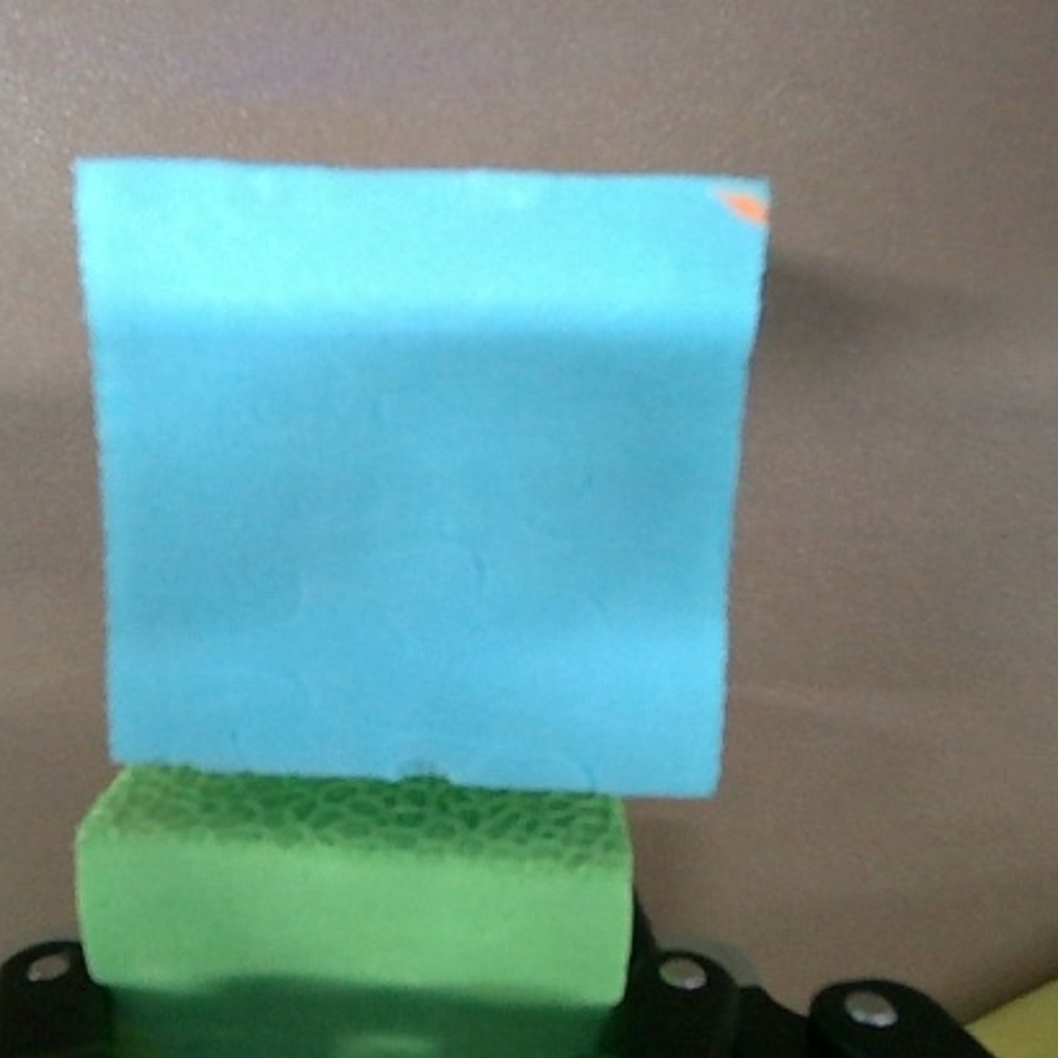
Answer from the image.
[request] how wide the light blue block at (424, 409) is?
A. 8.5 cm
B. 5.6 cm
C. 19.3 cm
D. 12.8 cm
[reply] B
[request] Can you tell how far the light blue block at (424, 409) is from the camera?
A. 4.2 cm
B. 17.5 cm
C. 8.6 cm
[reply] C
